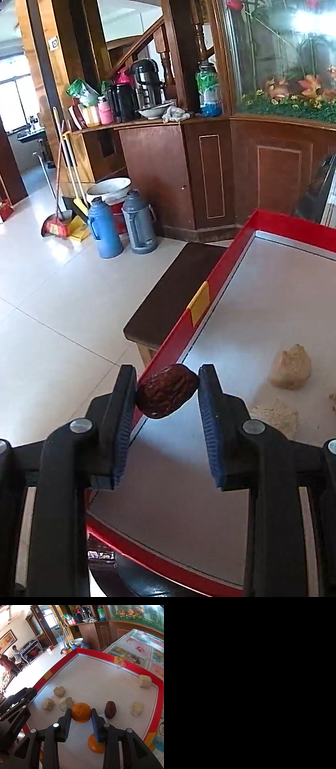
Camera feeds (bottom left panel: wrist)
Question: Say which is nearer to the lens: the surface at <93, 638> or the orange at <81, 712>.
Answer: the orange at <81, 712>

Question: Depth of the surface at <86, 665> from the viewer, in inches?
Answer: 7.9in

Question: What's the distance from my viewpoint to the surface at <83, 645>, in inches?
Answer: 54.1in

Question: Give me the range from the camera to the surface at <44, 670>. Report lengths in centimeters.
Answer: 187.5cm

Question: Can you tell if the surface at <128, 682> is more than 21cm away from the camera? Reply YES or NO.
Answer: NO

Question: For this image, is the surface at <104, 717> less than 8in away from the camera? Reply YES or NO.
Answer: YES

